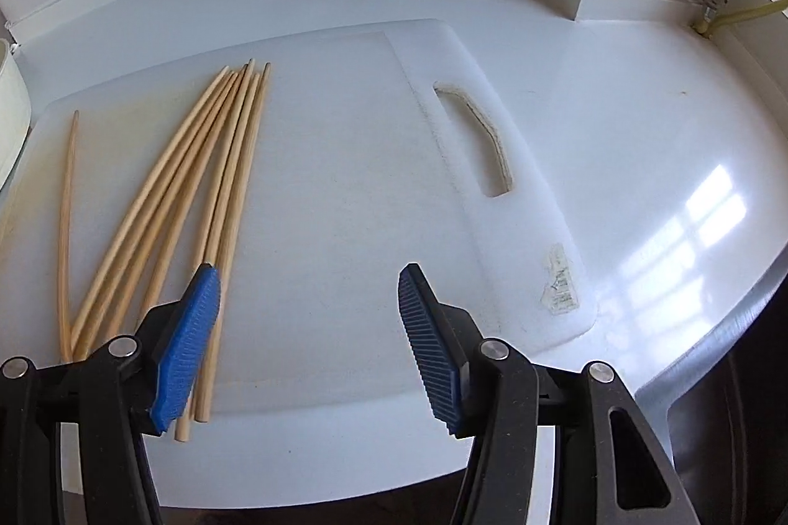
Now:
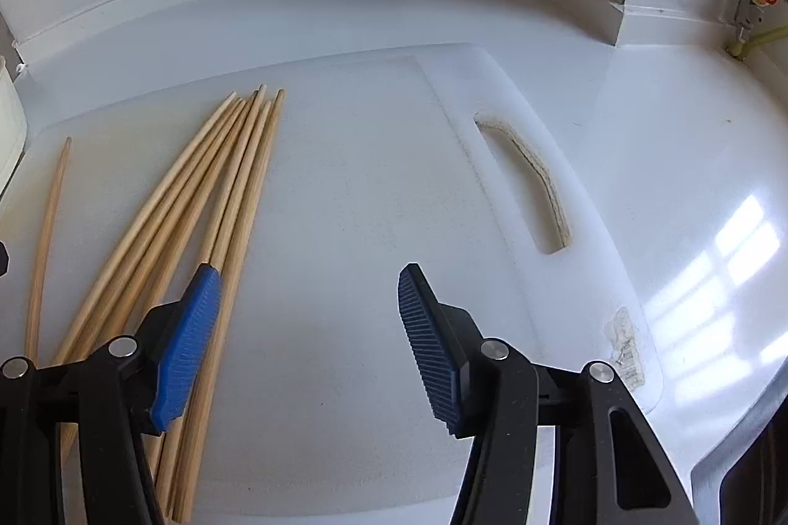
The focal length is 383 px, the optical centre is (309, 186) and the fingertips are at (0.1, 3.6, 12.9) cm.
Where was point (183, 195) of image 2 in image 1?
[185, 163]
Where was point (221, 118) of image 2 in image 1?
[215, 91]
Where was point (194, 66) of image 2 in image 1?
[186, 42]
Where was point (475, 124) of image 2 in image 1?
[434, 91]
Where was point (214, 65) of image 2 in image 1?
[205, 42]
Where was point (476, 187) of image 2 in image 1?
[433, 144]
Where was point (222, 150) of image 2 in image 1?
[217, 121]
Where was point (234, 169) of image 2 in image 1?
[229, 137]
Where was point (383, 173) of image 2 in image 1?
[355, 135]
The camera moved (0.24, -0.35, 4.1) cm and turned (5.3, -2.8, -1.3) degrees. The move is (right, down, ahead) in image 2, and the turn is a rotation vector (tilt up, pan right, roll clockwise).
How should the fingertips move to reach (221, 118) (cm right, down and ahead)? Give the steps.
In image 1: (215, 91)
Lens distortion: too large to triangulate
Depth by eye: about 23.1 cm
Right of the camera: about -5.5 cm
Down from the camera: about -4.2 cm
Offset = (right, down, depth) - fingertips = (-5.5, -4.2, 23.1) - (0.1, 3.6, 12.9) = (-5.6, -7.8, 10.2) cm
If I closed now, would that point be between the fingertips? no
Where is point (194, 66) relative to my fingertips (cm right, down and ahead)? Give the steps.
In image 1: (186, 42)
Lens distortion: too large to triangulate
Depth by eye: about 31.6 cm
Right of the camera: about -10.2 cm
Down from the camera: about -10.6 cm
Offset = (right, down, depth) - fingertips = (-10.2, -10.6, 31.6) - (0.1, 3.6, 12.9) = (-10.3, -14.2, 18.7) cm
If I closed now, would that point be between the fingertips? no
